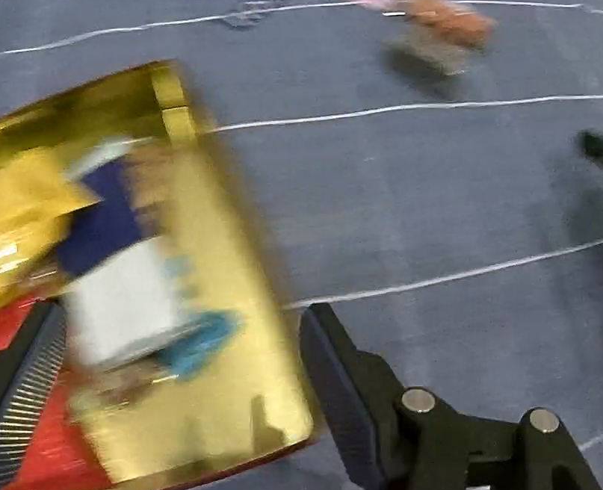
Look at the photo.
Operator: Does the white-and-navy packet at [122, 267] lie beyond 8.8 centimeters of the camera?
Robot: Yes.
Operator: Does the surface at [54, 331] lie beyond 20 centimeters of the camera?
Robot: No.
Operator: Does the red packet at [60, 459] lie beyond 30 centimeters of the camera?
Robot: No.
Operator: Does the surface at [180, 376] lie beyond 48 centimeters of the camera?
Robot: No.
